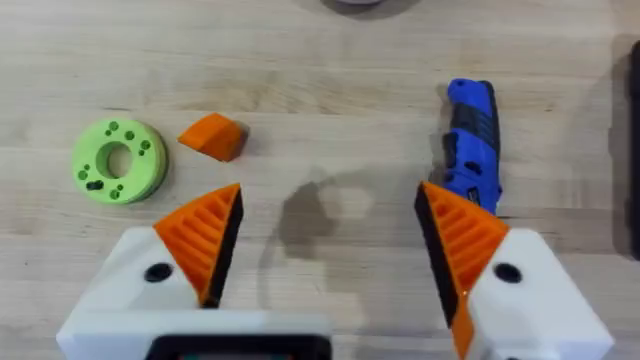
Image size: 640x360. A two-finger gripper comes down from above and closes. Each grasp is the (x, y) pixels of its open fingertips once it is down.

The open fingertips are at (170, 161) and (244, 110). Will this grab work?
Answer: Yes

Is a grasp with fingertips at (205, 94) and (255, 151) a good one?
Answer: No

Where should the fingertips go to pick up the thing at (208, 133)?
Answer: [[174, 123], [243, 150]]

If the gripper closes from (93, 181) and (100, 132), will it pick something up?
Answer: No

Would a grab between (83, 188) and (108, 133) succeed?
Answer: No

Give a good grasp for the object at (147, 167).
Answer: [[124, 159], [136, 112]]

